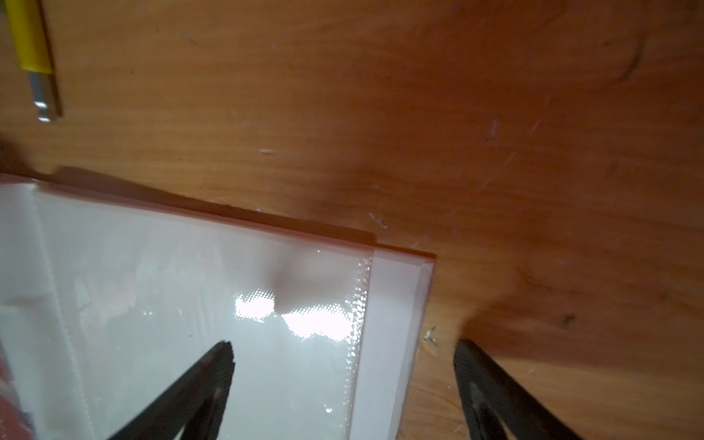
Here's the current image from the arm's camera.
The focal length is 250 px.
Q1. Find the distance between the spot at (625, 191) and the camera. A rough figure will do. Use a full sentence.
A1. The image puts the spot at (625, 191) at a depth of 75 millimeters.

Q2. By what amount is the spot at (116, 268) deeper than the spot at (481, 274)? A rough figure will do. Use a full sentence.
A2. Relative to the camera, the spot at (116, 268) is deeper than the spot at (481, 274) by 42 millimeters.

Q3. Depth check: is the spot at (186, 259) in front of the spot at (369, 269) from the camera's point of view? (yes/no)
A3. no

Q4. What distance separates the spot at (59, 257) from the camera? A rough figure will do. Use a full sentence.
A4. The spot at (59, 257) appears at a camera distance of 142 millimeters.

Q5. Need depth of the spot at (475, 311) from the camera. A rough figure will do. Use a full sentence.
A5. Along the camera's viewing axis, the spot at (475, 311) is 95 millimeters out.

Q6. Could you tell me how far apart the spot at (186, 259) and the spot at (116, 268) really are? A rough figure will do. Use a full sentence.
A6. A straight line from the spot at (186, 259) to the spot at (116, 268) would be 47 millimeters long.

